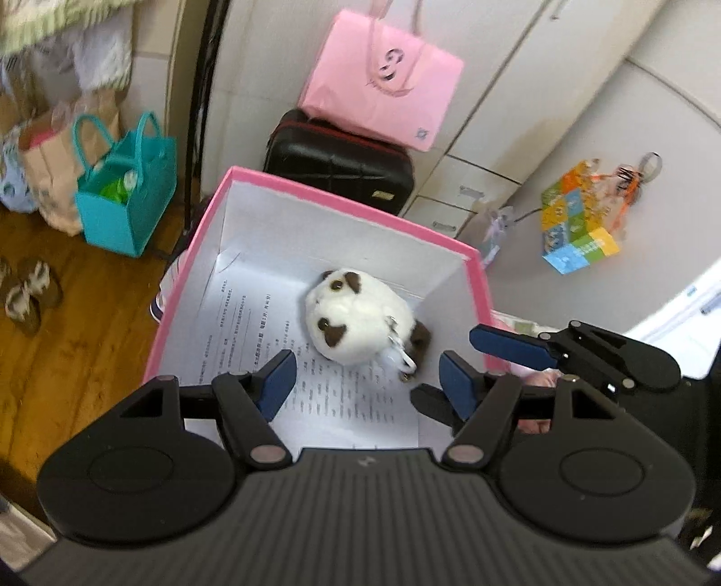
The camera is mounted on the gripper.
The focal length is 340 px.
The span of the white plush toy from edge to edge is 70 mm.
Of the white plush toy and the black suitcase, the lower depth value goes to the white plush toy.
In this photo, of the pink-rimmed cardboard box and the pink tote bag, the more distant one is the pink tote bag.
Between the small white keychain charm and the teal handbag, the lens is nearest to the small white keychain charm.
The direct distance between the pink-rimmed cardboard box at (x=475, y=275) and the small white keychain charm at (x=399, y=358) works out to 90 mm.
